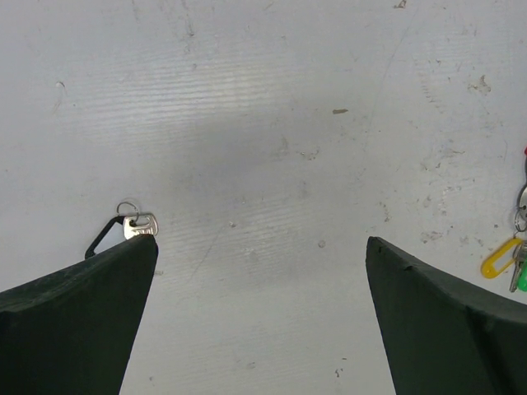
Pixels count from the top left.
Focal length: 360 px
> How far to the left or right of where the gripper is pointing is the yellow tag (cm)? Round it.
right by 22
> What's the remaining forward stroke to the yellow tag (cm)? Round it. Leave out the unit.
9
